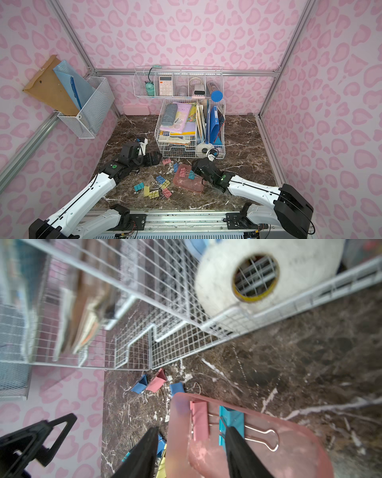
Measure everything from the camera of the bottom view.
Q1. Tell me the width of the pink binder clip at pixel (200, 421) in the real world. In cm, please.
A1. 2.5 centimetres

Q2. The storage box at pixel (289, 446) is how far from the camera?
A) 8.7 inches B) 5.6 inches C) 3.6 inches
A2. B

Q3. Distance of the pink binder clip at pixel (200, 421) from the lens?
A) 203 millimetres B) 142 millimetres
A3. A

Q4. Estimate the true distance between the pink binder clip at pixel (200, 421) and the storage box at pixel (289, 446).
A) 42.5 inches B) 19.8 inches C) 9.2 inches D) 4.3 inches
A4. D

